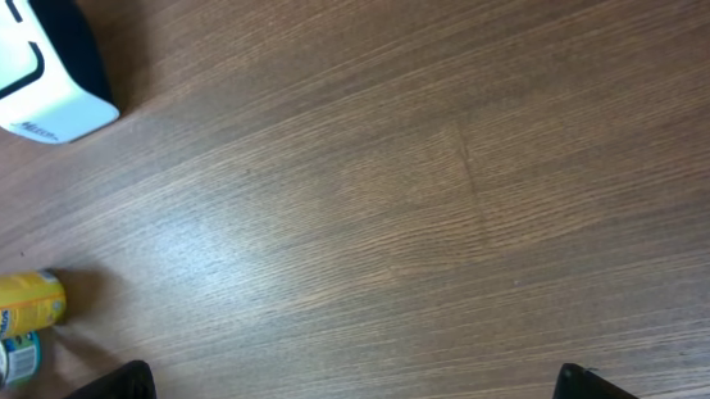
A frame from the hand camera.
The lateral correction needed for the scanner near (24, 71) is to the left.
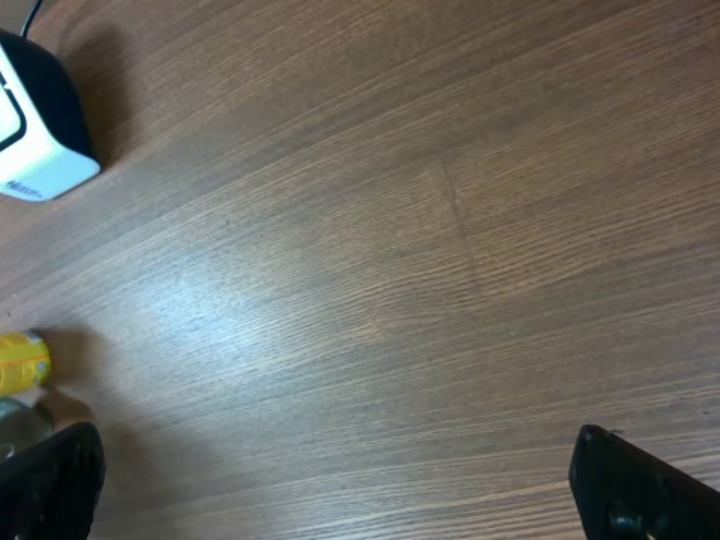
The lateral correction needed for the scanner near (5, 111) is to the left.
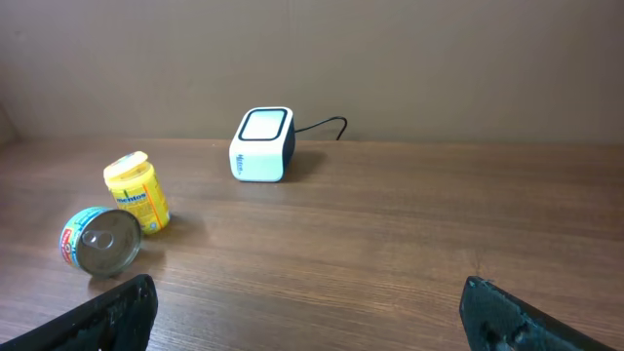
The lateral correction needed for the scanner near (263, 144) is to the left.
